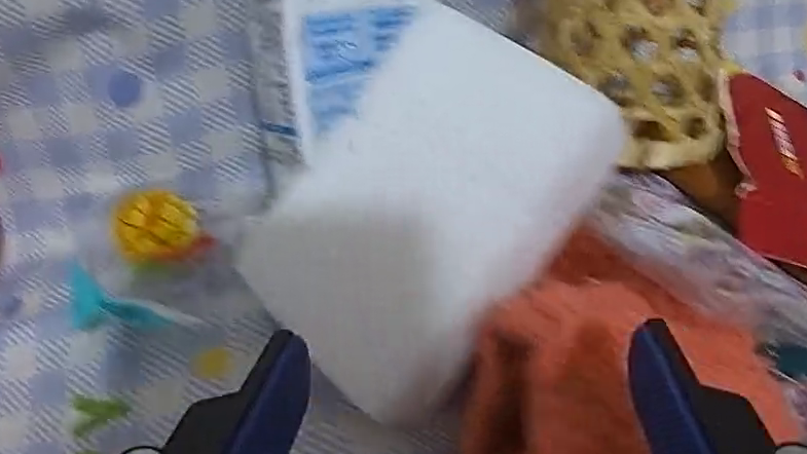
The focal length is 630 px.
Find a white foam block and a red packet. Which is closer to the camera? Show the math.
White foam block: pixel (437, 199), depth: about 16.3 cm
Red packet: pixel (797, 218), depth: about 23.3 cm
Comparison: 16.3 < 23.3
Closer to the camera: white foam block
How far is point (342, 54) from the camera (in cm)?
22.2
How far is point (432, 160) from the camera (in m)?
0.17
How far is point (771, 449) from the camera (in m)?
0.08
